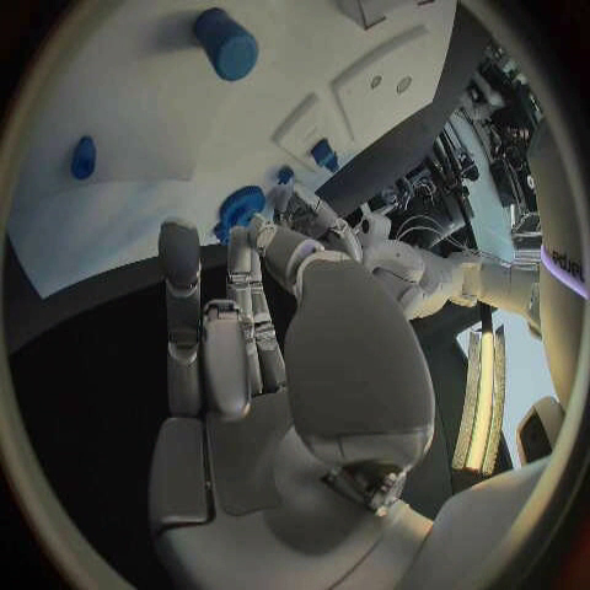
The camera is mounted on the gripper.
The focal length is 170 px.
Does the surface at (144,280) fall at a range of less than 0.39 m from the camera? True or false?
True.

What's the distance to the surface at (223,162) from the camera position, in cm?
12.4 cm.

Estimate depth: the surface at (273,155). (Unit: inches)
6.0 in, roughly.

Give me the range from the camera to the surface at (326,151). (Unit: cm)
Roughly 15.5 cm from the viewpoint.

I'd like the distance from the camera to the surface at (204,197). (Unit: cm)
It's about 14.5 cm away.

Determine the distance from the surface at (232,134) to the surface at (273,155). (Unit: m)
Best guess: 0.057 m.

